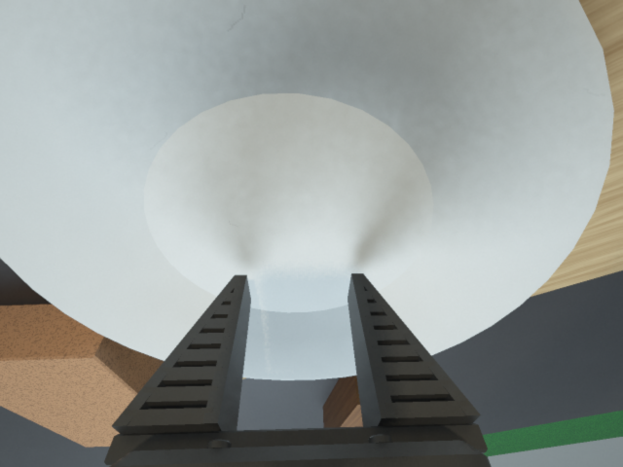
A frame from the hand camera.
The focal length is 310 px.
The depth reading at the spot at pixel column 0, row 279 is 5.2 inches.
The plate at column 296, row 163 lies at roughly 3.6 inches from the camera.
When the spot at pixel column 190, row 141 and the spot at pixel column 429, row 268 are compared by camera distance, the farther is the spot at pixel column 429, row 268.
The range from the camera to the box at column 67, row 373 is 5.2 inches.
